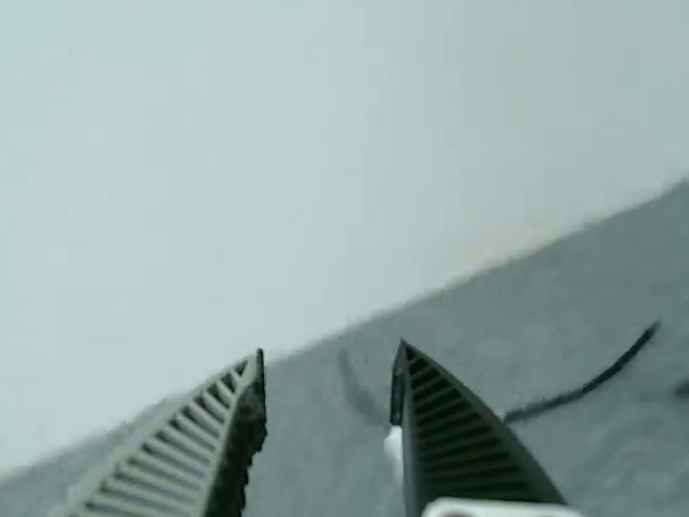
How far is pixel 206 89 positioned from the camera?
0.41 meters

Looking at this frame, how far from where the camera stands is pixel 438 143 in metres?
0.46

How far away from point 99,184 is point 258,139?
0.12 meters

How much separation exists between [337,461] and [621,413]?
16.4cm

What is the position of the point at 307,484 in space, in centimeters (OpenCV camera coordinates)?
(-2.2, 13.6, 33.6)

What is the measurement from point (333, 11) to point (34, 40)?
21.0cm

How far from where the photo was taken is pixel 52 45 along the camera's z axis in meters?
0.38

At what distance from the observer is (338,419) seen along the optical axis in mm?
380

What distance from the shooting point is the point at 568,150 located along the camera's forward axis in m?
0.49

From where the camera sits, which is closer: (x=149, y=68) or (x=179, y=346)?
(x=149, y=68)

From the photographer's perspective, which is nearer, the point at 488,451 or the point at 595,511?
the point at 488,451

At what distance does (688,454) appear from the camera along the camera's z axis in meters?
0.28

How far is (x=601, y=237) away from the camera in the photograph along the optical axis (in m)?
0.49

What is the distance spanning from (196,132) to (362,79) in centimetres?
13.3

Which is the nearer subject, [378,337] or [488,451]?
[488,451]

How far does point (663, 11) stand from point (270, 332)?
1.367 feet

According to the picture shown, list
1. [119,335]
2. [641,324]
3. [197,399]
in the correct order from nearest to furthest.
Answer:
[197,399] < [641,324] < [119,335]

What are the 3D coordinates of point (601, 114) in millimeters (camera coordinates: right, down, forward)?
(216, -121, 484)

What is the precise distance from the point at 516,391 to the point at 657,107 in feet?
0.99

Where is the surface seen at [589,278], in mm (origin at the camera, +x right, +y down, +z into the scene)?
(188, 15, 439)

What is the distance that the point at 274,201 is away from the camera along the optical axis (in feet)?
1.46

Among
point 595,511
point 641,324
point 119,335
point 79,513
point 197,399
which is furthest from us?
point 119,335

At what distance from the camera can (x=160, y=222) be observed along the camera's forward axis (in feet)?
1.41
